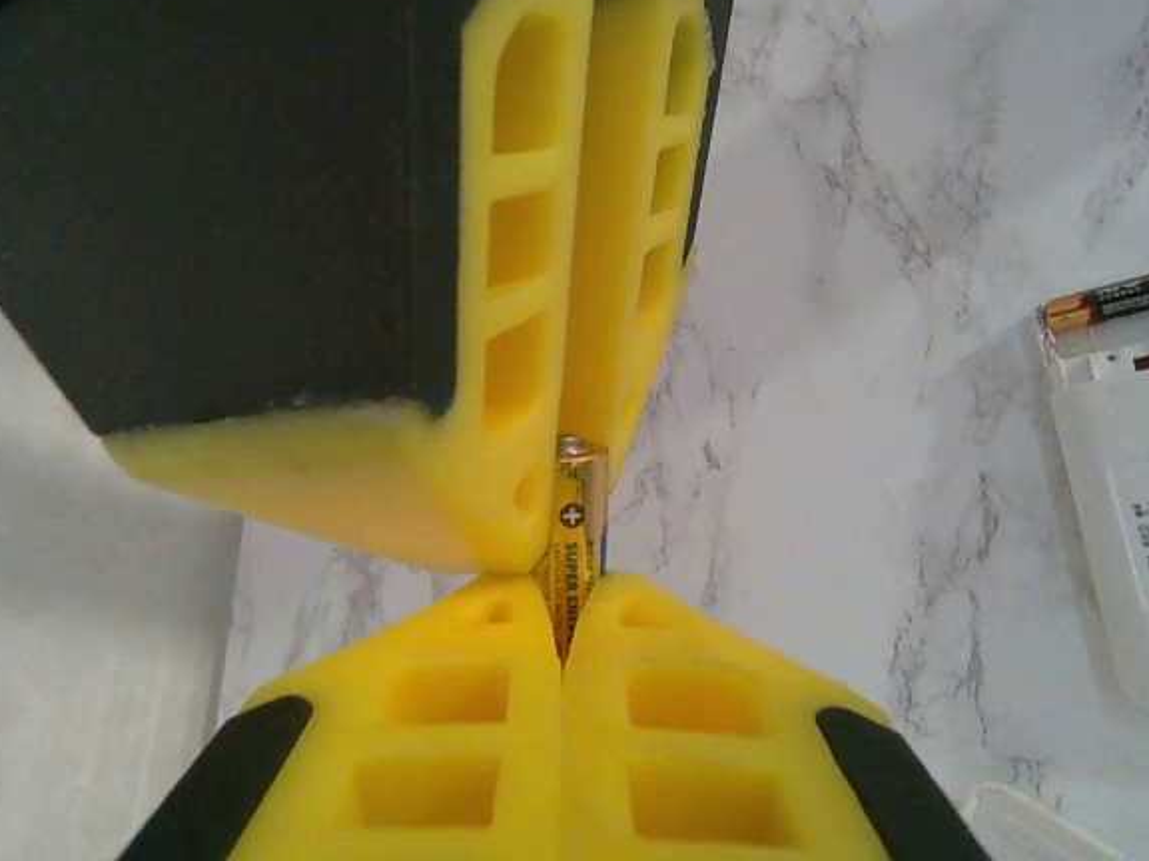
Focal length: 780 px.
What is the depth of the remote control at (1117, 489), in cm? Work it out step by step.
Physical size ≈ 11.7 cm
Endpoints: (1117, 284), (1117, 674)
Size in pixels = 674 − 284 = 390 px
Distance from the camera = focal length × physical size / size in pixels = 780 × 11.7 / 390 = 23.4 cm
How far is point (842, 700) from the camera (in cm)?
6.5
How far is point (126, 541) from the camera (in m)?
0.53
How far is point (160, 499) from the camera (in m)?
0.56
